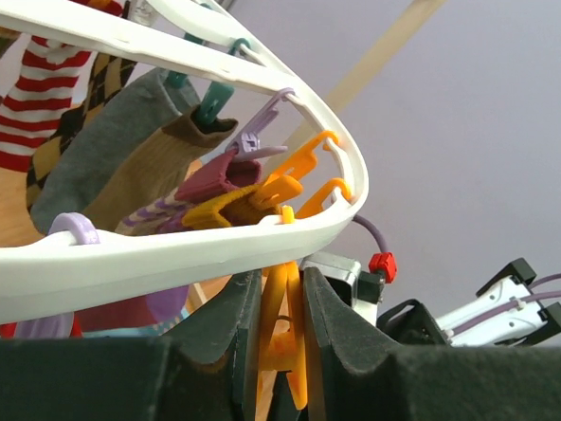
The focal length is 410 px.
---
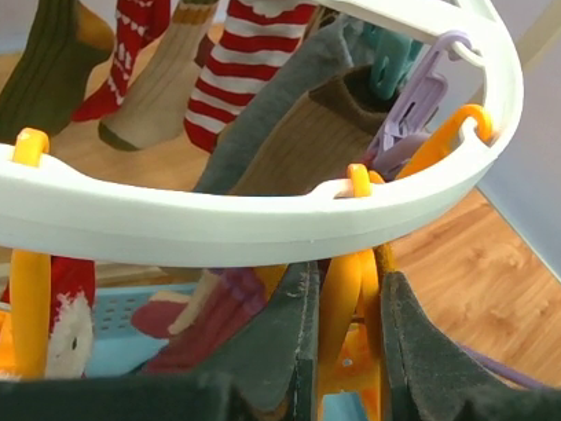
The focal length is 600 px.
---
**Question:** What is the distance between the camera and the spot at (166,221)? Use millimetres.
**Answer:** 101 millimetres.

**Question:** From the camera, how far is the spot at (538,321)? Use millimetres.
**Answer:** 774 millimetres.

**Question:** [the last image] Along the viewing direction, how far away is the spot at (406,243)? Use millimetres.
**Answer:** 776 millimetres.

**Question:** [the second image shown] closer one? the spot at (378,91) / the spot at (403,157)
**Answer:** The spot at (403,157).

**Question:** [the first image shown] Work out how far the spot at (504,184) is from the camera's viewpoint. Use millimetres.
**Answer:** 731 millimetres.

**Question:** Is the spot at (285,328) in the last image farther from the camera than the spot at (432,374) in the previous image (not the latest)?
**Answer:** Yes.

